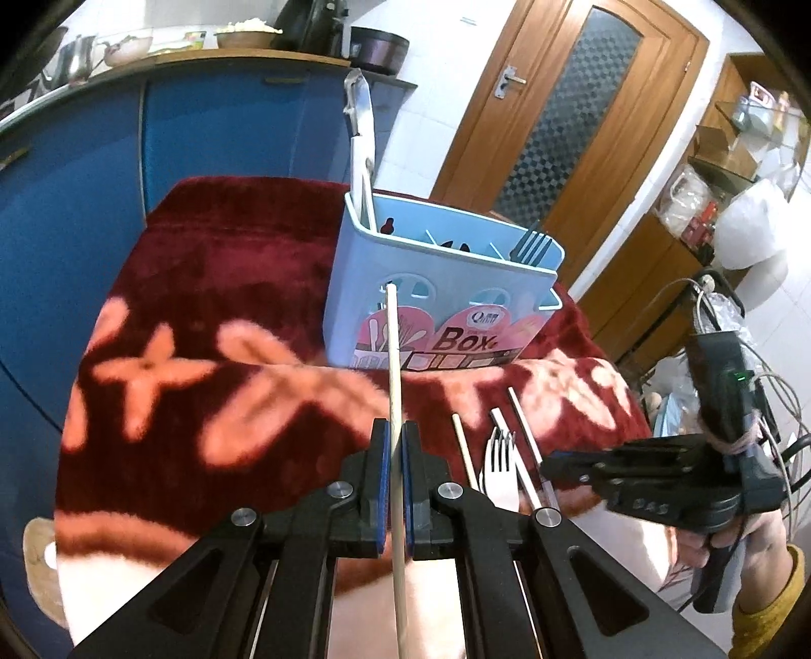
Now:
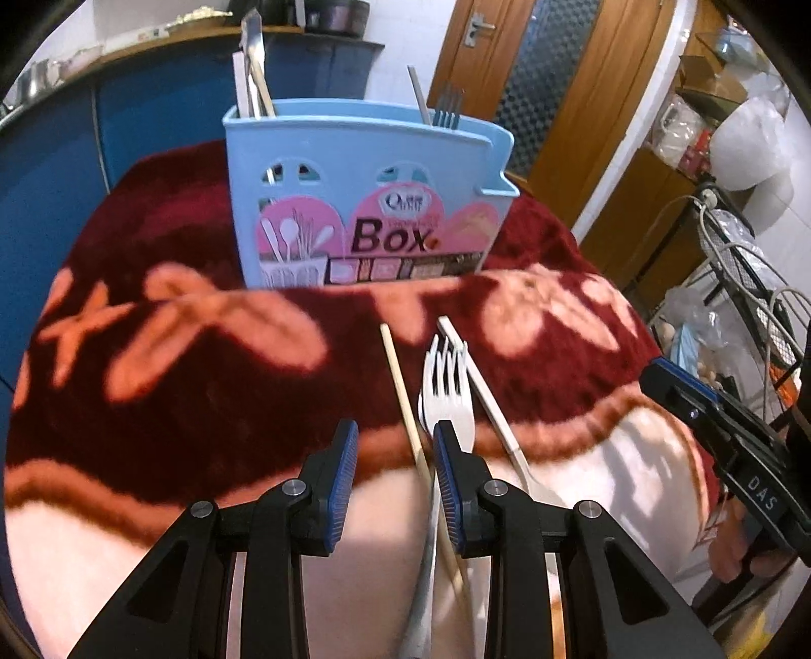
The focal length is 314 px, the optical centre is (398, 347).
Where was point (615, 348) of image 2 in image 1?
[612, 427]
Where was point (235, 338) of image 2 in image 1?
[336, 419]
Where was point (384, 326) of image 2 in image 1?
[455, 415]
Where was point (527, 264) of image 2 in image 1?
[549, 350]
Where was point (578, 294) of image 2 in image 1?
[588, 381]
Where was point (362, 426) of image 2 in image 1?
hidden
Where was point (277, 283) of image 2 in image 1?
[362, 365]
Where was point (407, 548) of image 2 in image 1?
hidden
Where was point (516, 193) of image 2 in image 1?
[559, 306]
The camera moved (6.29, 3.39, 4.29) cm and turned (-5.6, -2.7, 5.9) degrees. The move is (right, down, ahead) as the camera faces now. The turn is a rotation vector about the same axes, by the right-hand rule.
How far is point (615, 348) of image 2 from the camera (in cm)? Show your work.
Match in image 1: (612, 427)
Lens distortion: too large to triangulate
Estimated depth ≈ 22.5 cm
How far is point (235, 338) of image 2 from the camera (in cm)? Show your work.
Match in image 1: (336, 419)
Lens distortion: too large to triangulate
Estimated depth ≈ 15.6 cm
